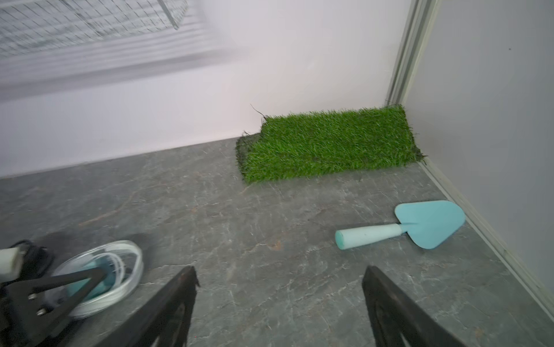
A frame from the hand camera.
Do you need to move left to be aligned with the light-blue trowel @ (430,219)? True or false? False.
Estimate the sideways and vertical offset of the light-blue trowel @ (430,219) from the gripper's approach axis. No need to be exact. Go 24 centimeters right and 12 centimeters down.
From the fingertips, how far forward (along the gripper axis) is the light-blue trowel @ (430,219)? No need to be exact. Around 18 centimeters forward.
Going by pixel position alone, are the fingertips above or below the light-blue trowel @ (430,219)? In the photo, the fingertips are below the light-blue trowel @ (430,219).
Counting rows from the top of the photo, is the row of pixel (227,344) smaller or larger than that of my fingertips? The row number is larger for pixel (227,344).
